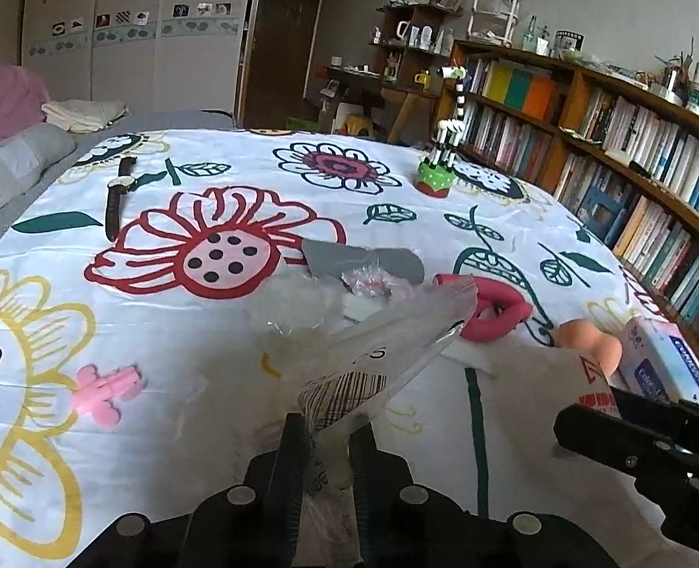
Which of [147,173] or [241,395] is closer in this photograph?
[241,395]

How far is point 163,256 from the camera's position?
0.24 meters

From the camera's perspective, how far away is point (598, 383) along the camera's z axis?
13.5 cm

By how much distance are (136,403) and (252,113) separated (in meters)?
3.91

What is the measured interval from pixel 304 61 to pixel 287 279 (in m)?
5.21

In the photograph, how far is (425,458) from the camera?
166 mm

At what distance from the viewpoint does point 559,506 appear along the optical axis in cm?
15.2

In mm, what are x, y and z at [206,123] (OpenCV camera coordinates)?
(-759, -899, 1783)

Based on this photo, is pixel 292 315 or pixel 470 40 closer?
pixel 292 315

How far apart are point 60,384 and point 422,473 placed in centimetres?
19.4

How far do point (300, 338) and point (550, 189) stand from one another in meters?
1.29

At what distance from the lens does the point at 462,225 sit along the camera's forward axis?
0.38 meters

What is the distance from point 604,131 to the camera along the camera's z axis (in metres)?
0.94

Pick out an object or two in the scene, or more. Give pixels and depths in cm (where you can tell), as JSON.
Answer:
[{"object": "clear plastic bag", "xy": [377, 362]}, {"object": "flowered sheet", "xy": [161, 326], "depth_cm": 19.5}]

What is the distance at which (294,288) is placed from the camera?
18.9cm

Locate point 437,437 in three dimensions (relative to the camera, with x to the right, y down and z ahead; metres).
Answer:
(0.047, 0.078, 0.176)

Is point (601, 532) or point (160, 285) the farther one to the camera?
point (160, 285)

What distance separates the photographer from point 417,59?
2.01 m
